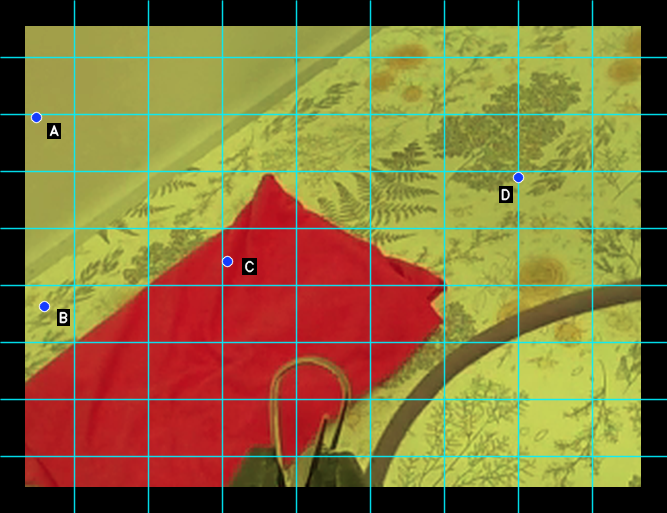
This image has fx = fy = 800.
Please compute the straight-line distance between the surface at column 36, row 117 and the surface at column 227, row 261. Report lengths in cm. 20.7 cm
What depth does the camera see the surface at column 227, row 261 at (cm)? 66.5 cm
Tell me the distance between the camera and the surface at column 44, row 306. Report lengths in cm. 69.9 cm
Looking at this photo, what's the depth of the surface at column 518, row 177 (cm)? 68.0 cm
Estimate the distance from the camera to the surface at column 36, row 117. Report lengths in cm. 69.3 cm
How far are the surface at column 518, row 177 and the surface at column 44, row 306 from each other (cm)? 42.1 cm
